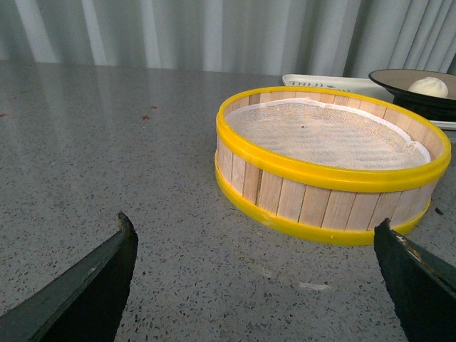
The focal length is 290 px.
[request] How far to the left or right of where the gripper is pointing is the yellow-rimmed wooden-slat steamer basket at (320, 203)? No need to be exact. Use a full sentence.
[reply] The horizontal offset in the image from the tool tip to the yellow-rimmed wooden-slat steamer basket at (320, 203) is 6 cm right.
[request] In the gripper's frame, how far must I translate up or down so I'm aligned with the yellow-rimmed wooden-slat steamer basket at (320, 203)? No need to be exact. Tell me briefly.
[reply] The gripper should go 5 cm down.
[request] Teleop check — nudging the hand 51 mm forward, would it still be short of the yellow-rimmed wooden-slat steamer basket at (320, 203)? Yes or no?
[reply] Yes
